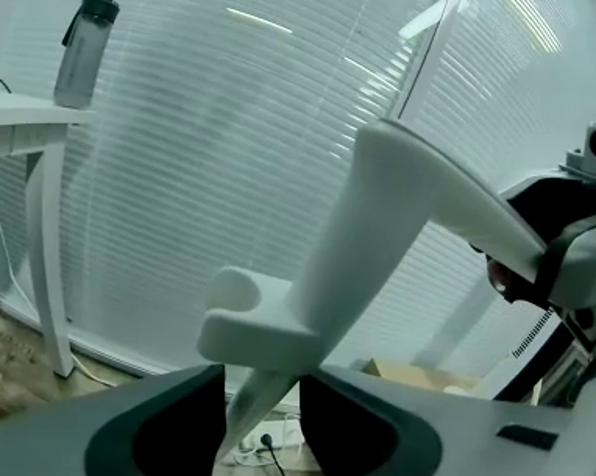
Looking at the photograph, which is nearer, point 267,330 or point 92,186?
point 267,330

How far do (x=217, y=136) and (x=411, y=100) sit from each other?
41.0 centimetres

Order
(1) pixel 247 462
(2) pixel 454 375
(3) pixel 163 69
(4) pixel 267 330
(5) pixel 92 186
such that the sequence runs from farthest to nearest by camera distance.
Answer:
(2) pixel 454 375 → (1) pixel 247 462 → (5) pixel 92 186 → (3) pixel 163 69 → (4) pixel 267 330

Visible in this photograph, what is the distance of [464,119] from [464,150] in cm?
7.4

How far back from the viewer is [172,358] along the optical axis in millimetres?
641

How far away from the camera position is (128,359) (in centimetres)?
61.0

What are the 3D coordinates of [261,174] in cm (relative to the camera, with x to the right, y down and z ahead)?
(-7.4, -13.2, 47.1)

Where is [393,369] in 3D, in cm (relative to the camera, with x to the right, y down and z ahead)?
(34.0, 44.7, 72.5)

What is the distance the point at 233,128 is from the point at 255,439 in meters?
0.93

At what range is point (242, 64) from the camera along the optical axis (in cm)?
38.5

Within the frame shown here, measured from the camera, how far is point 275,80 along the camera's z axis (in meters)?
0.41

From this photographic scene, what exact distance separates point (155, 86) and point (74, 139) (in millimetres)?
229

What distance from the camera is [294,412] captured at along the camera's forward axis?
780 mm

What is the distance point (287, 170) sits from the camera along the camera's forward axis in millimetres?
475

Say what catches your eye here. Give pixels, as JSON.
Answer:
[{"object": "bottle", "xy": [85, 50]}, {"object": "dustpan handle", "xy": [401, 209]}]

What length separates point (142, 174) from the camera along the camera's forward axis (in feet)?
1.42

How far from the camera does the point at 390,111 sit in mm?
454

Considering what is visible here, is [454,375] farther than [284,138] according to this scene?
Yes
